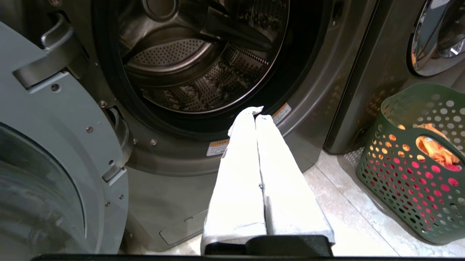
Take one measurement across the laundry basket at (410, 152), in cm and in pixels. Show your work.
Physical span ≈ 42.0 cm
Opposite edges: (410, 86), (410, 226)
Span in pixels = 226 - 86 = 140 px
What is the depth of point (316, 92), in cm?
59.5
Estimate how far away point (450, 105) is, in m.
0.72
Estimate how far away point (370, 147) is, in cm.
73.7
